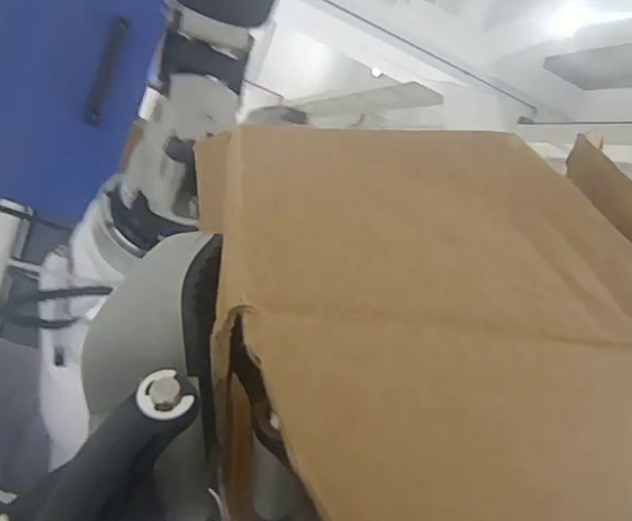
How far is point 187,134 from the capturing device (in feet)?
0.847

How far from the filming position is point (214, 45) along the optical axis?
0.269m

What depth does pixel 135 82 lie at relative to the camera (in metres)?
0.661

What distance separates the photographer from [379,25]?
742.3cm

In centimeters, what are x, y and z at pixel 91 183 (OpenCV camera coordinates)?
(-30.6, -10.7, 66.7)

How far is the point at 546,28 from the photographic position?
24.293ft

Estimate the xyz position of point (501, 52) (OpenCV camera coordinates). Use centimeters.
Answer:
(270.3, -305.1, 805.8)

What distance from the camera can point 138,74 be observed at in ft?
2.166

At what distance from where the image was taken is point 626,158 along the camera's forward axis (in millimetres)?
7565

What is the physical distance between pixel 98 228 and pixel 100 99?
40.1 cm

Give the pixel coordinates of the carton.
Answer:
(475, 360)

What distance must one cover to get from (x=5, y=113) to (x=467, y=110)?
28.660 feet

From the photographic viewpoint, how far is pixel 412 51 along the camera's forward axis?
25.252 feet
